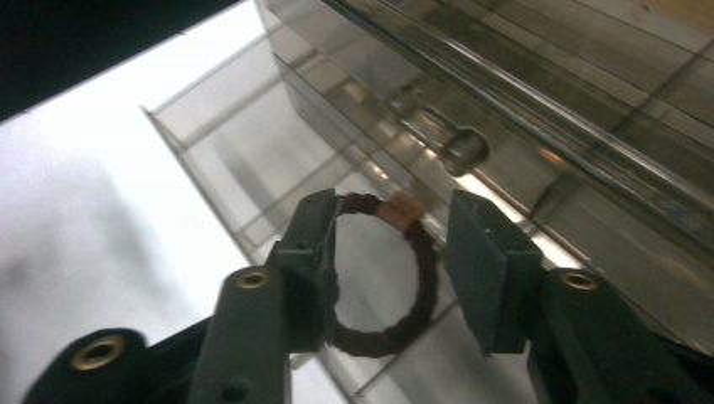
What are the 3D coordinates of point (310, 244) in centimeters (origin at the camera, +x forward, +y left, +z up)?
(7.8, 1.0, -0.9)

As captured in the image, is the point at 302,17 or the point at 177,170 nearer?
the point at 302,17

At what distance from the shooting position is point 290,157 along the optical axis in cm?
21.7

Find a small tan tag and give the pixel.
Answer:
[401,209]

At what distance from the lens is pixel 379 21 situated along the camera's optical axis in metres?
0.111

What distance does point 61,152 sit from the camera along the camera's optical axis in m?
0.240

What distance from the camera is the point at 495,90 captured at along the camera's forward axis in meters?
0.090

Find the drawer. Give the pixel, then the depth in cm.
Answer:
(243,169), 21.7 cm

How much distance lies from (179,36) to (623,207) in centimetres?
32.0

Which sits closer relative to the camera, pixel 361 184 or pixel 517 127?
pixel 517 127

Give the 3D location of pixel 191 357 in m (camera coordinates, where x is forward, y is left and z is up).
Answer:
(0.065, 0.029, -0.028)

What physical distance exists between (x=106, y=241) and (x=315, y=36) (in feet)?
0.533

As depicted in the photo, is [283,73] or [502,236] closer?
[502,236]

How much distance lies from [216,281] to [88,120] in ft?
0.544

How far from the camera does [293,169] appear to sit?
213 millimetres

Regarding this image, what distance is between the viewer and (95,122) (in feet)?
0.822

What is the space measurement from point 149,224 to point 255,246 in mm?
66

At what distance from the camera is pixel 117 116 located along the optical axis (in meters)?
0.251

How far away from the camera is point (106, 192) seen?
0.721 ft
